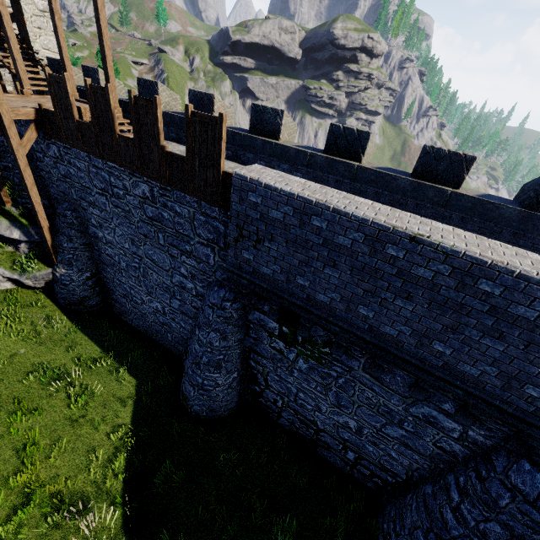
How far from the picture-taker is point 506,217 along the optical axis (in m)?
7.11

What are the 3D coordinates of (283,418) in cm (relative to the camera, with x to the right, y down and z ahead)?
(52, 557, 1010)

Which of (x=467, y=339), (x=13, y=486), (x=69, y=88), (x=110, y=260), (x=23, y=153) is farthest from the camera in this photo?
(x=110, y=260)

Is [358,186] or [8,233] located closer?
[358,186]

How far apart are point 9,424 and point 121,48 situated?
285ft

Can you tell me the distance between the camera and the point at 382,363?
621 centimetres

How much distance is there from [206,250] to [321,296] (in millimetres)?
3952

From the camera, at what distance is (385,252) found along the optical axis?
498 centimetres

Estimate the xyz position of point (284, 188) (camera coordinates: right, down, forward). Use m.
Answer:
(0.30, -1.66, 5.52)

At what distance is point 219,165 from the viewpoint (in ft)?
21.5

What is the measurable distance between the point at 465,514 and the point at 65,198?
1654 cm

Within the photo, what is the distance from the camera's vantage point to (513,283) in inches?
163

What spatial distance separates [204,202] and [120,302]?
865cm

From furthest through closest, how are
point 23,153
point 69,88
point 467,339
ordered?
1. point 23,153
2. point 69,88
3. point 467,339

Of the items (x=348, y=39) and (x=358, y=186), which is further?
(x=348, y=39)

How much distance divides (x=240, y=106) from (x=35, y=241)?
81742 millimetres

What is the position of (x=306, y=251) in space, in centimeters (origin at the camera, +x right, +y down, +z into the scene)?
(80, -39, 586)

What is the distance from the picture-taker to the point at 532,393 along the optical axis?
15.4 feet

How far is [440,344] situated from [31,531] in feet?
34.1

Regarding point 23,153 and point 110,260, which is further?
point 110,260

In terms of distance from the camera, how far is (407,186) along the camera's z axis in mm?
7930

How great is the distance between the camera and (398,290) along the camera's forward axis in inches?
203

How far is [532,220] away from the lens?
6.88 metres
